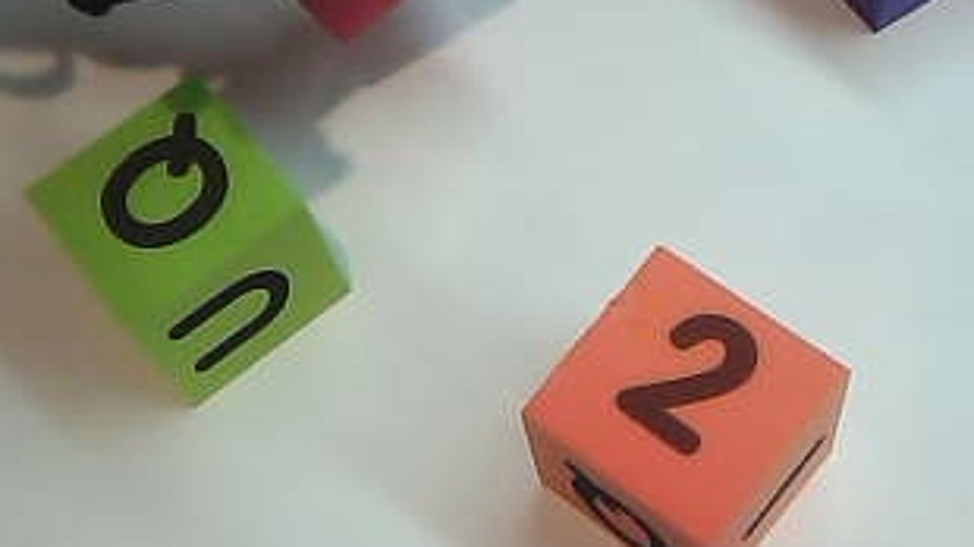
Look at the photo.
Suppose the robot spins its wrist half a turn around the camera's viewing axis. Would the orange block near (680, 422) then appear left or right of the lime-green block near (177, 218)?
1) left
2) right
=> 1)
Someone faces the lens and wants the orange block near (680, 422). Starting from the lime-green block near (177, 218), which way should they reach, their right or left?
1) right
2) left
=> 2)
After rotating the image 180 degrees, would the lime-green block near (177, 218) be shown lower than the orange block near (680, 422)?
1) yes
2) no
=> 1)
